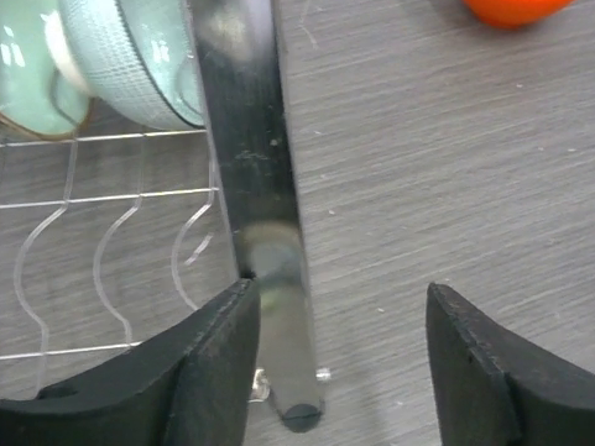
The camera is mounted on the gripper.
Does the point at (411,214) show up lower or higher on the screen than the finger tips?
higher
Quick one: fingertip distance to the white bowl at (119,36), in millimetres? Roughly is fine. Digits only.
170
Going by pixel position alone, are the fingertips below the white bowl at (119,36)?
yes
